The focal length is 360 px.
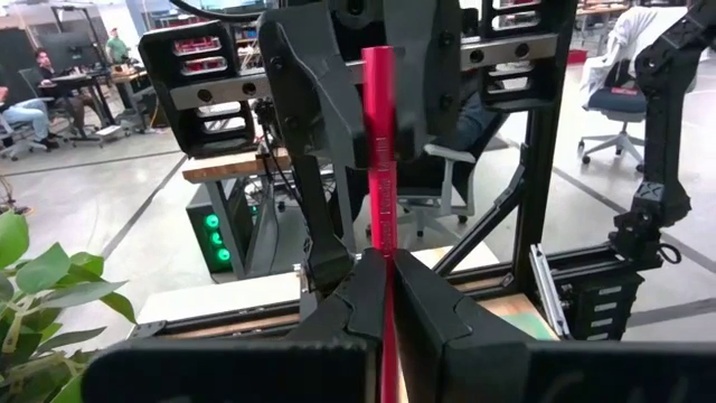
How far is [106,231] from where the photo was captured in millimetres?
3107

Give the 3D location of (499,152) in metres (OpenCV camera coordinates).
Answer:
(1.375, -0.512, 3.576)

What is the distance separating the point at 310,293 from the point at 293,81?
0.610 m

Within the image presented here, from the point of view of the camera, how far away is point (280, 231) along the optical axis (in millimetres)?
2412

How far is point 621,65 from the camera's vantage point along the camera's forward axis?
2.968 metres

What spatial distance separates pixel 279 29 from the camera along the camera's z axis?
0.465 ft

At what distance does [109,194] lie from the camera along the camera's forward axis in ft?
12.667

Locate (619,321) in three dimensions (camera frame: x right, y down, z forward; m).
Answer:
(0.535, 0.243, 0.741)

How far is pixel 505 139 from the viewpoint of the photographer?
384.9cm

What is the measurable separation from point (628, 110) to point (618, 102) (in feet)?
0.333

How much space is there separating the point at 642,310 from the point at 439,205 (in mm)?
1079

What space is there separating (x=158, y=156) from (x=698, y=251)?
18.084ft

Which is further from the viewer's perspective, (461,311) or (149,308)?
(149,308)

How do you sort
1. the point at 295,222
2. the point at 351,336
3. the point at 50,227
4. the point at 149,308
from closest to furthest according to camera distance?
1. the point at 351,336
2. the point at 149,308
3. the point at 295,222
4. the point at 50,227

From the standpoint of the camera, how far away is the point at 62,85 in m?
5.199

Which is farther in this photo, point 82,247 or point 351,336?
point 82,247

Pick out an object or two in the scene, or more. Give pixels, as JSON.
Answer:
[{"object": "pink pen", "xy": [378, 146]}]

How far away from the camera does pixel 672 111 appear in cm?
56.0
